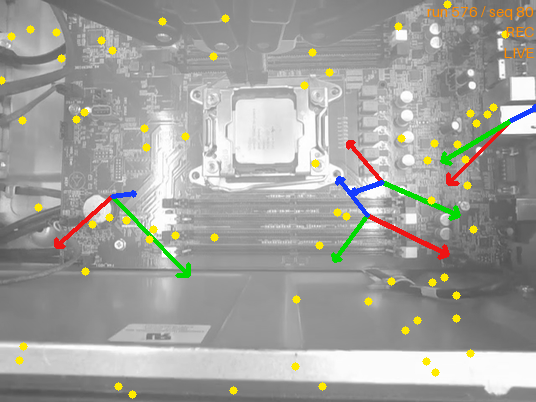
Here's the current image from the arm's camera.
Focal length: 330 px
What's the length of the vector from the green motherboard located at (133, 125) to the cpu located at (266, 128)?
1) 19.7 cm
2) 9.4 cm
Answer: 2
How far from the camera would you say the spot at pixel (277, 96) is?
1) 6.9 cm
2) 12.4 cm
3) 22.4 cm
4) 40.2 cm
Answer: 3
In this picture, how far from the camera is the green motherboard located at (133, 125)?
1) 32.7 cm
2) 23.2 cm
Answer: 2
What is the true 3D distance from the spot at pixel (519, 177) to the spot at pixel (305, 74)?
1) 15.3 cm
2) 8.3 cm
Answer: 1
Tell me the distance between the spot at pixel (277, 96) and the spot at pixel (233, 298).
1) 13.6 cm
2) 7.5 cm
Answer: 1
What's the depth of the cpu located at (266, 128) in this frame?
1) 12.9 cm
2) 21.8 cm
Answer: 2
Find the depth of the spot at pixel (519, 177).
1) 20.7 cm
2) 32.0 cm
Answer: 1
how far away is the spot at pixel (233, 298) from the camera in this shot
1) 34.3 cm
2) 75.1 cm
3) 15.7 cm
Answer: 3
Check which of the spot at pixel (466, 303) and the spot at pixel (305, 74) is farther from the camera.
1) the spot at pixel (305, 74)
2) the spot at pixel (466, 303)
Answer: 1
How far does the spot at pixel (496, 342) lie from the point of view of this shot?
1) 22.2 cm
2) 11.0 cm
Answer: 2
